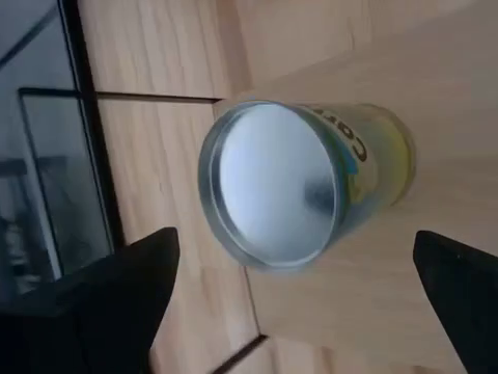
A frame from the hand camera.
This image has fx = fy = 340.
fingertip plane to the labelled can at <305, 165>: 21 mm
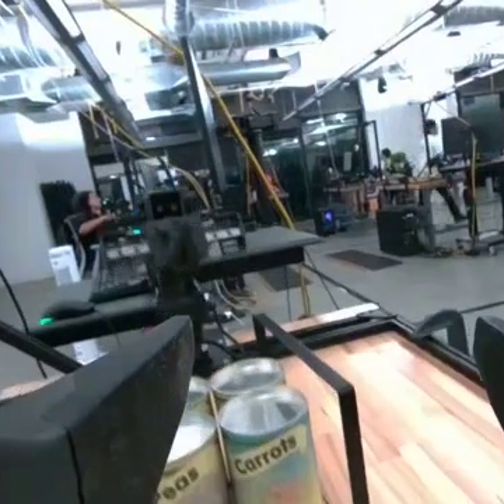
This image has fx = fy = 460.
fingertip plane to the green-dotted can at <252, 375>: 240 mm
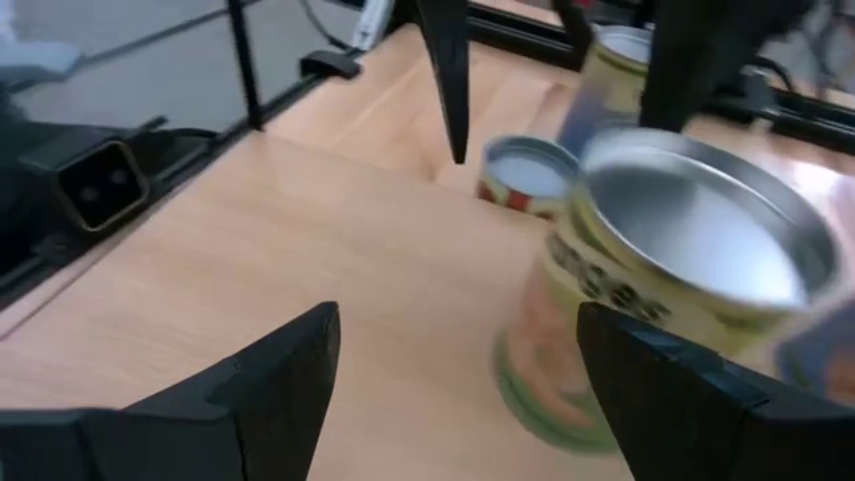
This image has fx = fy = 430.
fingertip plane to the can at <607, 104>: 237 mm
